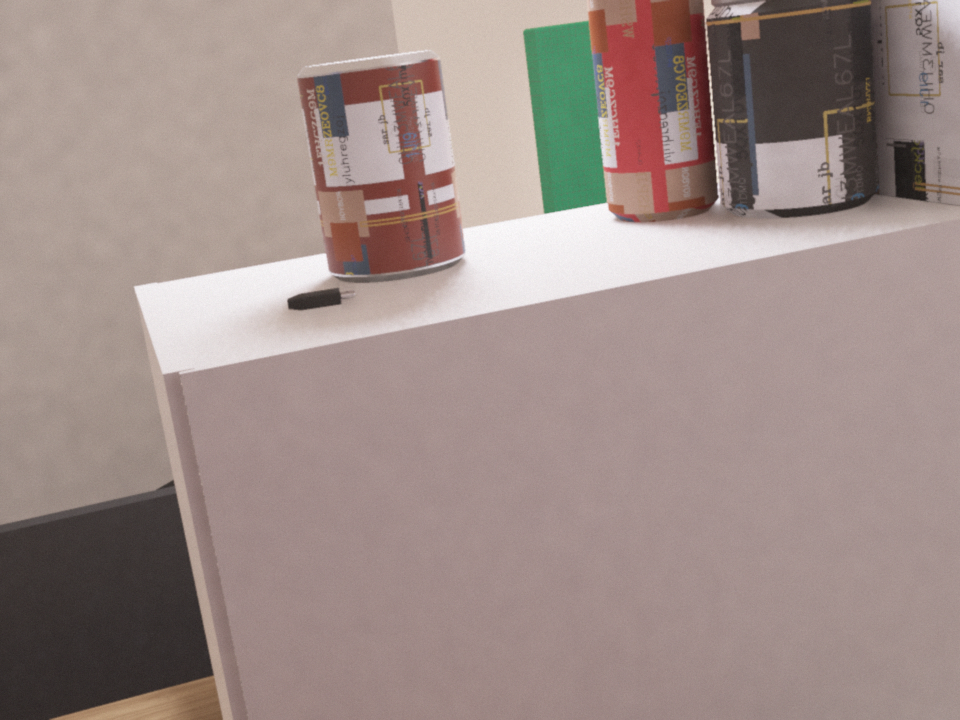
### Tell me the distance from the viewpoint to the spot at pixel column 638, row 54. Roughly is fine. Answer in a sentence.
The distance from the camera to the spot at pixel column 638, row 54 is 661mm.

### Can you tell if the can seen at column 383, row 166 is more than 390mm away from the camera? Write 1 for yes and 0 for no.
1

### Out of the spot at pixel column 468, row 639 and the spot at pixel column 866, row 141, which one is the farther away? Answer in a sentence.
Checking the spot at pixel column 468, row 639 against the spot at pixel column 866, row 141, the farther from the camera turns out to be the spot at pixel column 866, row 141.

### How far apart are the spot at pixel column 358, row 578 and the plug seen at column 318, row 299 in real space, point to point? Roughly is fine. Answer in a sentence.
As the crow flies, the spot at pixel column 358, row 578 to the plug seen at column 318, row 299 is 134mm.

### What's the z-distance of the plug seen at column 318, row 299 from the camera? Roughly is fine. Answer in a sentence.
The picture puts the plug seen at column 318, row 299 at a depth of 574mm.

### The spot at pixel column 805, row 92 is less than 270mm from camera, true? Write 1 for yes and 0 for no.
0

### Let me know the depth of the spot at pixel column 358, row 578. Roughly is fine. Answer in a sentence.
In camera coordinates, the spot at pixel column 358, row 578 has a depth of 527mm.

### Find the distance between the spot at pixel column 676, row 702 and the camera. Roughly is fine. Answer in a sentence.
From where the picture was taken, the spot at pixel column 676, row 702 is about 593mm away.

